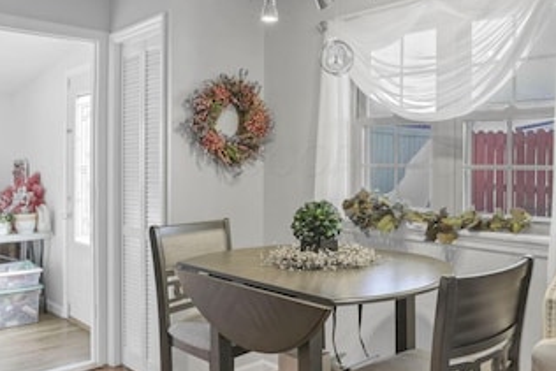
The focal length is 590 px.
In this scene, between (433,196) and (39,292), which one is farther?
(39,292)

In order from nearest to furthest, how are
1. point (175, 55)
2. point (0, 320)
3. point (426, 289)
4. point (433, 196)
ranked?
point (426, 289) → point (433, 196) → point (175, 55) → point (0, 320)

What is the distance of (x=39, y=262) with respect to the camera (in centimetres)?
575

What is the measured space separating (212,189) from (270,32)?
42.2 inches

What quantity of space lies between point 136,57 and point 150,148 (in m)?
0.62

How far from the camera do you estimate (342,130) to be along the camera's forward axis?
323 centimetres

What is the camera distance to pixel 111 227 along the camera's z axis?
4.02 m

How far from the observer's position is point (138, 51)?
12.6 feet

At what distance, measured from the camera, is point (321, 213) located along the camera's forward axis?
8.12ft

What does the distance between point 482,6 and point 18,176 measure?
16.0 ft

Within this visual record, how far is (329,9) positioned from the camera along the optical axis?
3320 millimetres

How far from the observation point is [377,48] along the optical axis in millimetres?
2981

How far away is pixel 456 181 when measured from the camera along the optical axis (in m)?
2.80

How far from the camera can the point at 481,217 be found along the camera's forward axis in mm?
2616

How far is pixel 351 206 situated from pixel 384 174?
0.99 feet

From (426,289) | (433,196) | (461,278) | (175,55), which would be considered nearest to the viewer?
(461,278)

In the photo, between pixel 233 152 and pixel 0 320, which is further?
pixel 0 320

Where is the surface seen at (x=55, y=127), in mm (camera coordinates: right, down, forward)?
(-1893, -510, 5330)

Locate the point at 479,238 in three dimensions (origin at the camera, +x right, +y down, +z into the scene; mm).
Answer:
(920, 241, 2603)

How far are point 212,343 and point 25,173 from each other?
4.26 m

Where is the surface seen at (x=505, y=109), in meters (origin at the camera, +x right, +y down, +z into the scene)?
(1.03, -0.34, 2.55)

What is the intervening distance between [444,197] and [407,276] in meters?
0.86

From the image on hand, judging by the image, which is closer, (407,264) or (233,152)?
(407,264)
